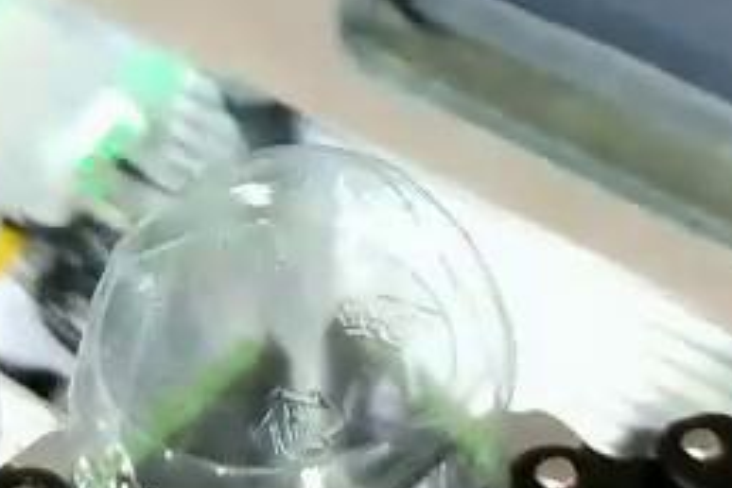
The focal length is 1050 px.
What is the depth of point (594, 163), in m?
0.480
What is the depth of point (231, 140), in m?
0.863
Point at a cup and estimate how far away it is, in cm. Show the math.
Pixel: (287, 381)
Opposite edges: (63, 434), (512, 434)
Size in pixels = 512 - 63 = 449 px
True size ≈ 5.1 cm
Distance = focal length · true size / size in pixels = 1050 · 5.1 / 449 = 11.9 cm
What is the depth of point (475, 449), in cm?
10.6
